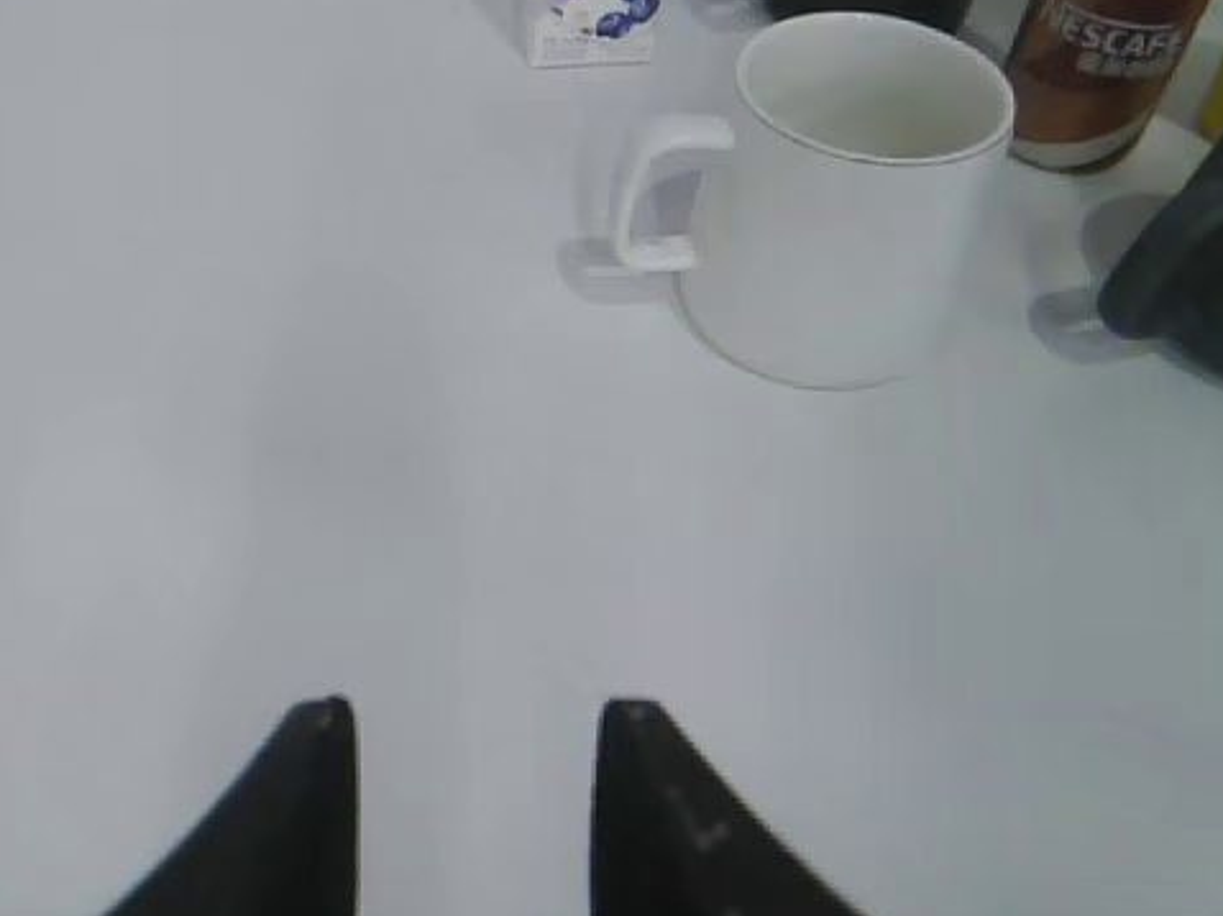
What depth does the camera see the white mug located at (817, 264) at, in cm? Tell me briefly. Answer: The camera is separated from the white mug located at (817, 264) by 37.6 centimetres.
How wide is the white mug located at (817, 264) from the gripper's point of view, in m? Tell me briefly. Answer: Width-wise, the white mug located at (817, 264) comes in at 0.100 metres.
